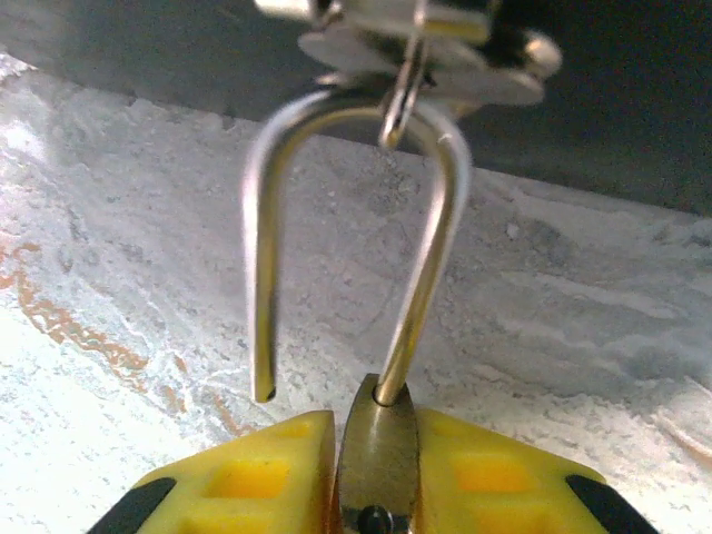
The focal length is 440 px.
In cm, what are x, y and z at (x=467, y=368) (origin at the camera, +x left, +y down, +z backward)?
(-2.3, 2.2, -9.4)

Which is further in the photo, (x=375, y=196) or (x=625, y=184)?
(x=375, y=196)

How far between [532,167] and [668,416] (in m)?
0.06

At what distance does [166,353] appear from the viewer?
4.53 inches

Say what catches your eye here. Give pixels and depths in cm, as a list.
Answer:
- brass padlock (378, 467): 7.3 cm

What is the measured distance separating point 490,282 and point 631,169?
33 millimetres

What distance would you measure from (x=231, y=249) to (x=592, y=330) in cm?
8.4

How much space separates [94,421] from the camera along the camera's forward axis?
0.12 meters

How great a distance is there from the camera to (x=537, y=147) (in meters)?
0.07

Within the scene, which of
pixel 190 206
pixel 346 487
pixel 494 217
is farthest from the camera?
pixel 190 206

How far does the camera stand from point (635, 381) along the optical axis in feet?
0.28

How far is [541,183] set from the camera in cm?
9.0

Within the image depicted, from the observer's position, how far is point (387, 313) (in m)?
0.10

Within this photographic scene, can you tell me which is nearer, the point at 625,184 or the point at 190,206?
the point at 625,184

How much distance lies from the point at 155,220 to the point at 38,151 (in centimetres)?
4.6

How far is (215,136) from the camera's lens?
11.0cm

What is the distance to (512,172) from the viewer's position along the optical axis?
9.0 cm

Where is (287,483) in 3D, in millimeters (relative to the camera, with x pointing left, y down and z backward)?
(11, 31, -63)
